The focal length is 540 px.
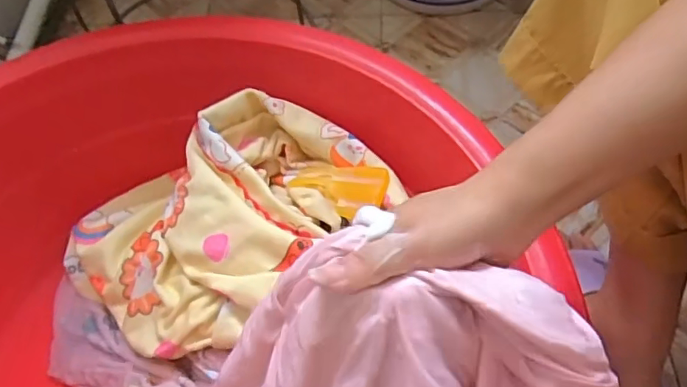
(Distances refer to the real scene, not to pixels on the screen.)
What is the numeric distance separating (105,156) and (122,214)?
0.073 m

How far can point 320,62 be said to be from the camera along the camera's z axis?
552mm

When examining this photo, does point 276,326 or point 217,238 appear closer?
point 276,326

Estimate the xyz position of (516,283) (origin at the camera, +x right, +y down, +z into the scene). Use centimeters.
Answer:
(9.1, 4.7, 28.6)

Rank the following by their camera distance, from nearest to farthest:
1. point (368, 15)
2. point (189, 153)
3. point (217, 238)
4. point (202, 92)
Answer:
point (217, 238) < point (189, 153) < point (202, 92) < point (368, 15)

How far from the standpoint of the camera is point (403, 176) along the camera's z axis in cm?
55.3

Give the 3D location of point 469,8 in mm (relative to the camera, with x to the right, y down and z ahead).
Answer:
(203, -296, 870)

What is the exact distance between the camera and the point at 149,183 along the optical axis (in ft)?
2.173

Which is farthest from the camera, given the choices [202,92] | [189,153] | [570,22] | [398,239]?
[202,92]

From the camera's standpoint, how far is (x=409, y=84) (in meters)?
0.522

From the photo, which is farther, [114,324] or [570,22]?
[114,324]

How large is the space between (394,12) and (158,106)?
445mm

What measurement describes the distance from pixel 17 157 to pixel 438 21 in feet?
2.050

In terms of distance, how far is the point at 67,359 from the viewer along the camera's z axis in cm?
58.6

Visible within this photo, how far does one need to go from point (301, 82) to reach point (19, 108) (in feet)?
0.976

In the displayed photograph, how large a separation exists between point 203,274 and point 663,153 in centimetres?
38.7

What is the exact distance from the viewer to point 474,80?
2.641ft

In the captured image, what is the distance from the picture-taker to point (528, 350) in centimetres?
27.4

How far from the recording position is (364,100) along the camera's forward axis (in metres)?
0.546

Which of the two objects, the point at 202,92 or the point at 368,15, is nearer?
the point at 202,92

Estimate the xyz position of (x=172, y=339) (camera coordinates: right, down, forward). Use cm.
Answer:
(-16.0, 13.7, 51.0)

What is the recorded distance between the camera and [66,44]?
1.833ft

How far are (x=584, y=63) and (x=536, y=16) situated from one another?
58mm
